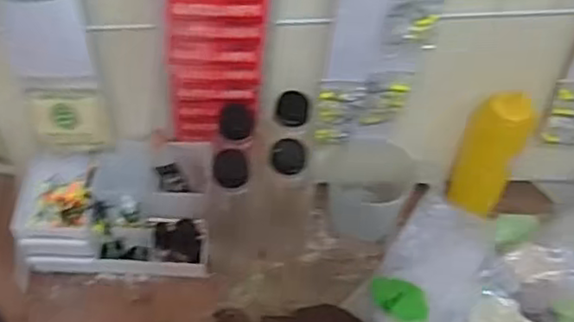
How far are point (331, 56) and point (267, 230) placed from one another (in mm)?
226

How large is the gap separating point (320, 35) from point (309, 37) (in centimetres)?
1.2

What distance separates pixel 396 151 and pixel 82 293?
16.87 inches

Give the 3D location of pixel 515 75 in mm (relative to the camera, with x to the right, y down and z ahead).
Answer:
(249, -94, 796)

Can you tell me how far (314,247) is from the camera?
86.8 centimetres

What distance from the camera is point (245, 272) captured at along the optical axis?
0.840 m

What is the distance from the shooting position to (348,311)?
813 mm

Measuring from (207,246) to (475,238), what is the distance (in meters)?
0.326

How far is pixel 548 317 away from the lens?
82.2cm

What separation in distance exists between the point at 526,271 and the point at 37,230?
58.8 cm

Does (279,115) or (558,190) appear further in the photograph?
(558,190)

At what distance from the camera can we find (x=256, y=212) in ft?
2.665

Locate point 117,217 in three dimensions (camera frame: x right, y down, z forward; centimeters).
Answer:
(-22.1, 7.3, 84.0)

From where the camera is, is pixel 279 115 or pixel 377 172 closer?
pixel 279 115

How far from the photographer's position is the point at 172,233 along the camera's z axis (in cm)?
81.6

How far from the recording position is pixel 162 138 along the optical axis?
83.2 centimetres

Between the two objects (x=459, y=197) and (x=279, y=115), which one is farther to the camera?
(x=459, y=197)

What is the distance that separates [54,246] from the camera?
773 millimetres

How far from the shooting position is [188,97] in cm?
76.5

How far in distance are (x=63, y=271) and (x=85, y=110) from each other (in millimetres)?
215

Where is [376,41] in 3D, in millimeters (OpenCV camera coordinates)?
(89, -123, 717)
